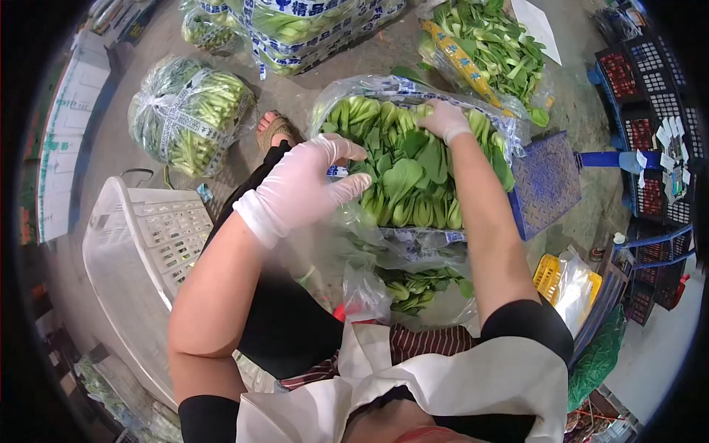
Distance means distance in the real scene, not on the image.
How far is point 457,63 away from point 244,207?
66.2 centimetres

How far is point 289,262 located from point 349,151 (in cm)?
51.5

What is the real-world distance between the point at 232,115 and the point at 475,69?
713mm

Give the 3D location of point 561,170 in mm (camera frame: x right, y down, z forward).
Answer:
(734, -177, 600)

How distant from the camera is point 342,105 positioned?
457 mm

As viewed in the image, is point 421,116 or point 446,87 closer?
point 421,116

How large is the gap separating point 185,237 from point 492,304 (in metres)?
0.665

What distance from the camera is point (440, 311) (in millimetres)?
593

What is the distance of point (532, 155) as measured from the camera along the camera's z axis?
592 mm

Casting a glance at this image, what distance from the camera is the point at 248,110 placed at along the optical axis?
58.1 centimetres

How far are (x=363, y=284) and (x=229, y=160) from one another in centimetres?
61.7

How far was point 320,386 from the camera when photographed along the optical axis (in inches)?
6.96

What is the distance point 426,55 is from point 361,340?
0.745 m

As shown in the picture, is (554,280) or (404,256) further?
(554,280)

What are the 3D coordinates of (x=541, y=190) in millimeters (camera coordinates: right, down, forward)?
(610, -92, 615)

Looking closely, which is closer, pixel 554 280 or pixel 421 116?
pixel 421 116

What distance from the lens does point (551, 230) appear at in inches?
28.77

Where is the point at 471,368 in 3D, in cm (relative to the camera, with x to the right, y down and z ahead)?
(11.5, 16.5, 18.8)

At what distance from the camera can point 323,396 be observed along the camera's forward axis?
0.552ft

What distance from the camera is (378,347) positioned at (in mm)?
297

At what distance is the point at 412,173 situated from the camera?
1.626 ft
